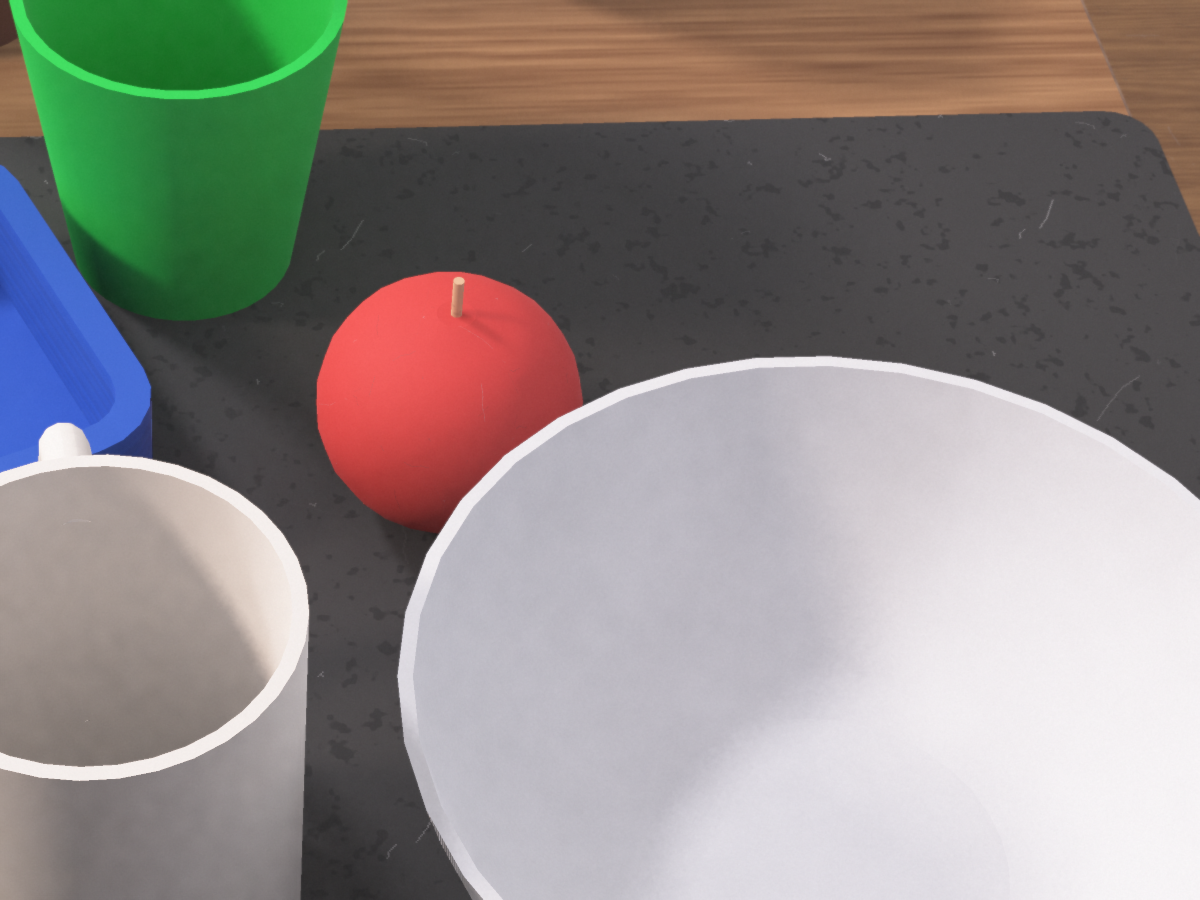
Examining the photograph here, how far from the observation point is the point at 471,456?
0.642m

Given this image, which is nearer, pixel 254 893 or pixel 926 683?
pixel 254 893

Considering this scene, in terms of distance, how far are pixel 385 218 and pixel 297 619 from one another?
0.242m

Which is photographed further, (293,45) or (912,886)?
(293,45)

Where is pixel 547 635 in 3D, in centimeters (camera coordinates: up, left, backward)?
(-4.0, 1.1, -62.6)

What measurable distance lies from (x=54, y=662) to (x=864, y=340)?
24.4 cm

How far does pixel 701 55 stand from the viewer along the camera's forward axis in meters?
0.815

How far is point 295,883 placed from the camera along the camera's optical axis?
0.578 meters

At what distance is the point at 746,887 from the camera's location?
0.612 metres

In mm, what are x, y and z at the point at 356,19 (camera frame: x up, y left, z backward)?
(121, 69, -812)

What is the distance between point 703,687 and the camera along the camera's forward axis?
2.118 ft

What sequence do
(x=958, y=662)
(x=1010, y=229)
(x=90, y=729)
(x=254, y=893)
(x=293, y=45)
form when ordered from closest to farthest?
(x=254, y=893) < (x=90, y=729) < (x=958, y=662) < (x=293, y=45) < (x=1010, y=229)

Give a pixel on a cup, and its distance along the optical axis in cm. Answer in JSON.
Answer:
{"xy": [181, 161], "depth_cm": 67.2}

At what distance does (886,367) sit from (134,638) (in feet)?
0.580

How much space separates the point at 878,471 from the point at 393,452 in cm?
10.9

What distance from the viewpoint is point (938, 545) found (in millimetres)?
653

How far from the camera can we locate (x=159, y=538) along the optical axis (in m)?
0.566

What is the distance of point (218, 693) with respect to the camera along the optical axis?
59.3cm
